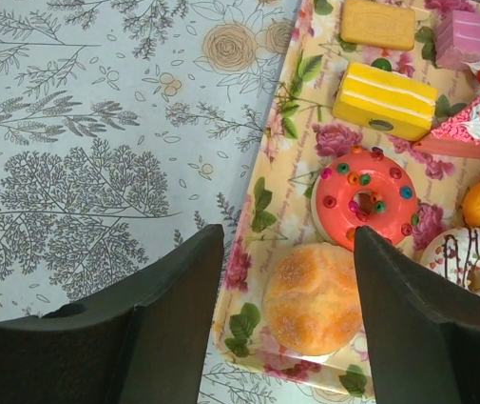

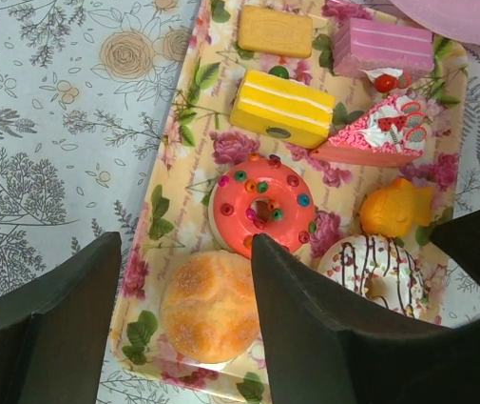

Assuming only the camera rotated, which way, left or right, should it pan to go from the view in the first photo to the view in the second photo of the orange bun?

Right.

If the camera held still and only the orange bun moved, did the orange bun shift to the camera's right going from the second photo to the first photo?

Yes.

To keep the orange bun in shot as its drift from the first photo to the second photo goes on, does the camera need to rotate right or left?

Left.

